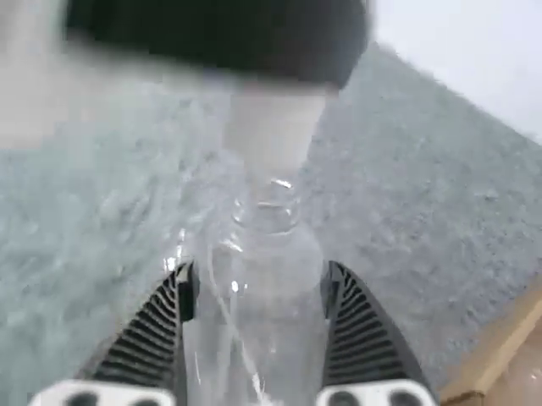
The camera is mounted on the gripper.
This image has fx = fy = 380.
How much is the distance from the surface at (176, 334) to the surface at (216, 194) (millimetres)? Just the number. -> 173
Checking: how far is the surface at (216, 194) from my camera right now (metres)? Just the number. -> 0.263
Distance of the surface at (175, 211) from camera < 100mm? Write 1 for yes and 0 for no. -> 0
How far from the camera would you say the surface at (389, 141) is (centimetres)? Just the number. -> 33.4
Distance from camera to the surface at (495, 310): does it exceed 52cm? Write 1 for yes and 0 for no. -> 0
